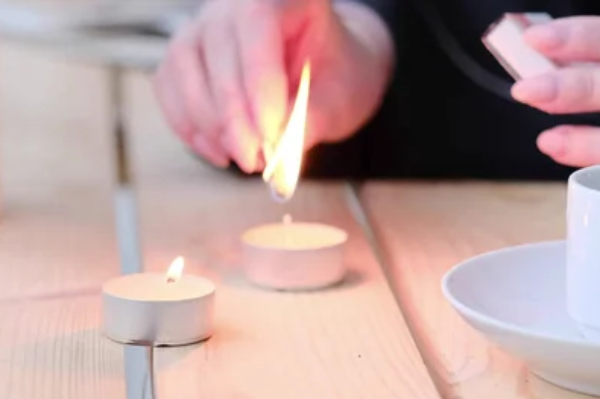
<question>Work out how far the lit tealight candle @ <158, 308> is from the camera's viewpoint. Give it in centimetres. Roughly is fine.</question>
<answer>71 cm</answer>
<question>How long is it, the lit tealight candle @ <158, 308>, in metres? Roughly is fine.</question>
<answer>0.04 m</answer>
